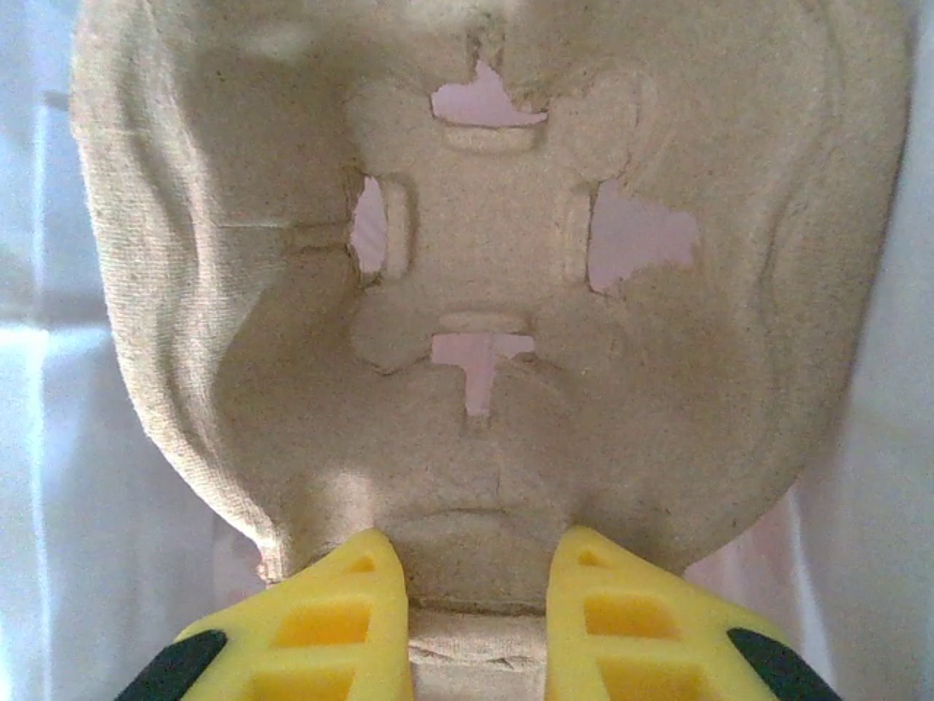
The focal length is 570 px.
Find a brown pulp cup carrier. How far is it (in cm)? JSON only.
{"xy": [496, 249], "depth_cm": 9.8}
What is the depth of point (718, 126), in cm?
8.0
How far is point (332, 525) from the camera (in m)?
0.10
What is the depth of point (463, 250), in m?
0.10
